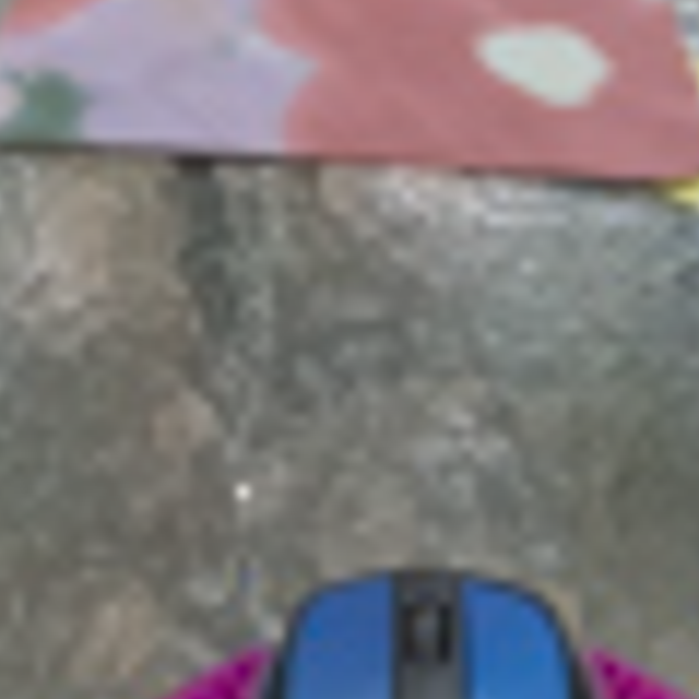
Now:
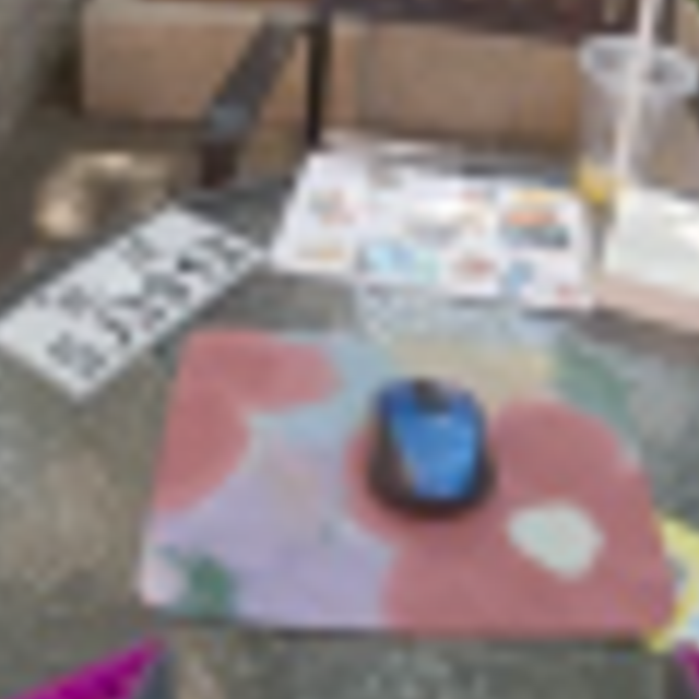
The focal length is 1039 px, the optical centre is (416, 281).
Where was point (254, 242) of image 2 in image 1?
out of view
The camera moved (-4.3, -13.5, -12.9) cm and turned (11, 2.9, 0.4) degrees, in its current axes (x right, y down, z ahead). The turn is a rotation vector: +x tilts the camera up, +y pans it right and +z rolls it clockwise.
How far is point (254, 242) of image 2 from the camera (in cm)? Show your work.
In image 1: out of view, so can't triangulate
Depth: about 68.4 cm
